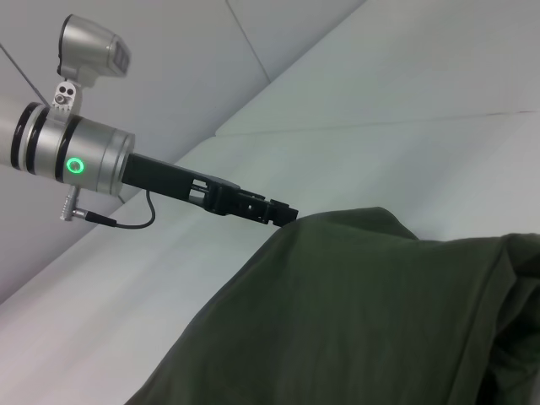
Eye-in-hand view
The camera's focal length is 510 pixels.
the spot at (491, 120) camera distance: 49.5cm
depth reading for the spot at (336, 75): 86.5cm
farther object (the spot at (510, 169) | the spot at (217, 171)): the spot at (217, 171)
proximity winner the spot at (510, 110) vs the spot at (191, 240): the spot at (510, 110)
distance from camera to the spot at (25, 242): 83.0cm
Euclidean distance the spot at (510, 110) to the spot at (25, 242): 72.6cm
